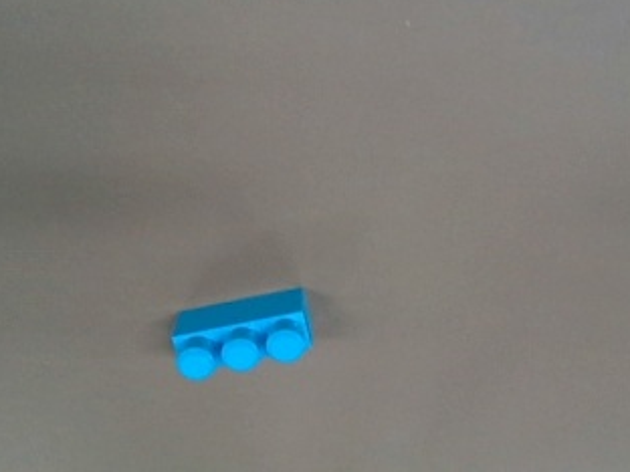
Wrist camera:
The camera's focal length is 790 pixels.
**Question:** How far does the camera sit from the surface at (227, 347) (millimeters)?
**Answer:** Maybe 543 mm.

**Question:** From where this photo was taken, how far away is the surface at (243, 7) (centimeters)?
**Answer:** 50.0 cm.

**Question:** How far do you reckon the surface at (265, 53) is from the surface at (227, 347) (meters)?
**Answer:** approx 0.200 m

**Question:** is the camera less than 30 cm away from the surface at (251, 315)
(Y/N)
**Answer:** N

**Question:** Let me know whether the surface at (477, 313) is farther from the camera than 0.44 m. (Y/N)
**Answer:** Y

